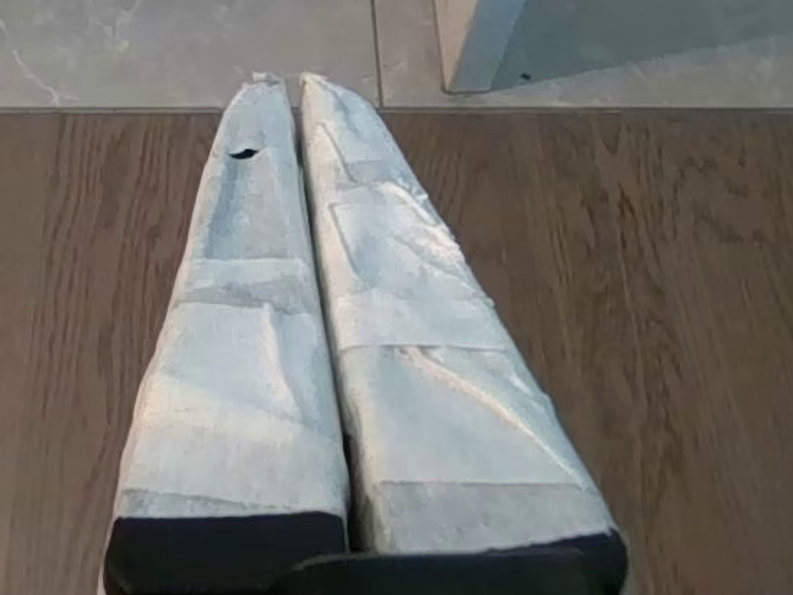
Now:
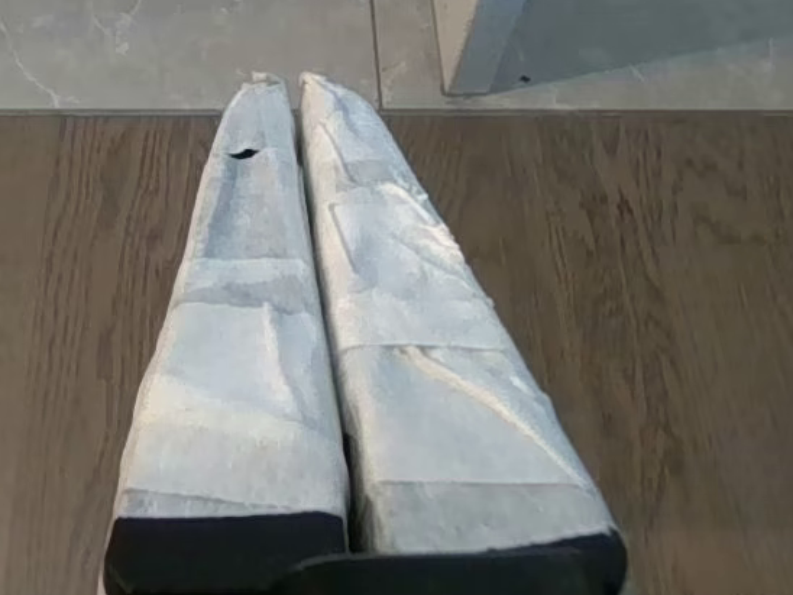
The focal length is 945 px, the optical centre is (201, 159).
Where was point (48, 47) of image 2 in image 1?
[48, 44]
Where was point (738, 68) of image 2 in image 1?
[739, 66]
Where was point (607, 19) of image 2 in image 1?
[607, 16]
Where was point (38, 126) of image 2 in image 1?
[37, 124]
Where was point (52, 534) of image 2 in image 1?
[52, 533]
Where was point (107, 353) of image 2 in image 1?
[107, 352]
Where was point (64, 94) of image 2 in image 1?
[64, 92]
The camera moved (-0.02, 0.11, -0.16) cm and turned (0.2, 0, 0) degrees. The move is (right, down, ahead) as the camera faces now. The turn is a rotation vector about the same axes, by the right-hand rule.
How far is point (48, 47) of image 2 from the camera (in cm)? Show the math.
Same point in image 1: (48, 44)
Lens distortion: small
Corrected for the turn = (48, 44) rotated by (-0.2, 0, 0) degrees = (48, 47)
Shift in x = 48 - 48 = 0 px, too small to triangulate
Depth by eye ≈ 92.2 cm
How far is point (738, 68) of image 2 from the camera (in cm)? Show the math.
Same point in image 1: (739, 66)
Lens distortion: small
Corrected for the turn = (739, 66) rotated by (-0.2, 0, 0) degrees = (739, 69)
Shift in x = 739 - 738 = 1 px, too small to triangulate
Depth by eye ≈ 88.4 cm
